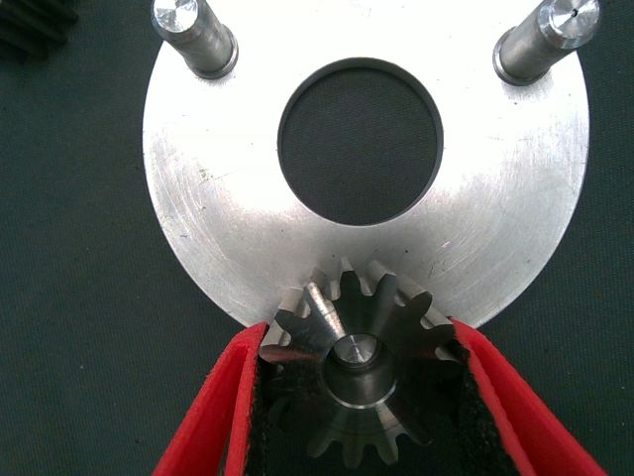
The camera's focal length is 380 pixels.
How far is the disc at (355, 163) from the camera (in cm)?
11.7
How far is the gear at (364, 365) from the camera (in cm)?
7.9
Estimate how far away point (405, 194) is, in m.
0.12
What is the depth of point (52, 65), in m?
0.12
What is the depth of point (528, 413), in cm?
6.6
